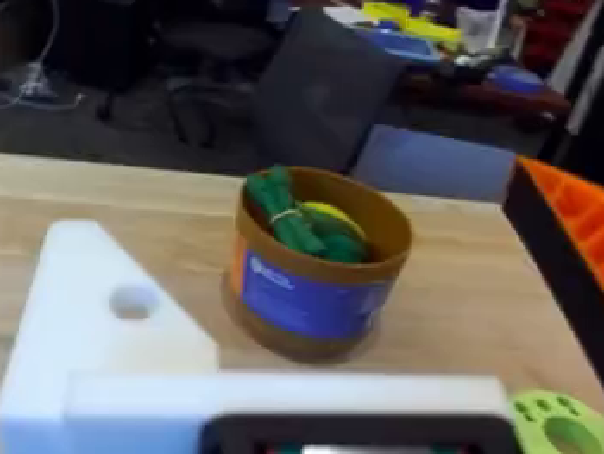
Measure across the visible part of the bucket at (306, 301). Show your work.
True size ≈ 12.0 cm
Opposite edges: (236, 228), (386, 300)
Size in pixels = √((386 − 236)² + (300 − 228)²) = 166 px
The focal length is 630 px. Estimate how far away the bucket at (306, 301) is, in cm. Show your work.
Distance = focal length × true size ÷ size in pixels = 630 × 12.0 ÷ 166 = 45.5 cm
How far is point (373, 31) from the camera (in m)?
1.672
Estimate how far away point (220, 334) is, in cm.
49.0
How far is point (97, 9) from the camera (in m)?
2.948
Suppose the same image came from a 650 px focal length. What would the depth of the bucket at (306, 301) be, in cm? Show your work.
Distance = focal length × true size ÷ size in pixels = 650 × 12.0 ÷ 166 = 47.0 cm
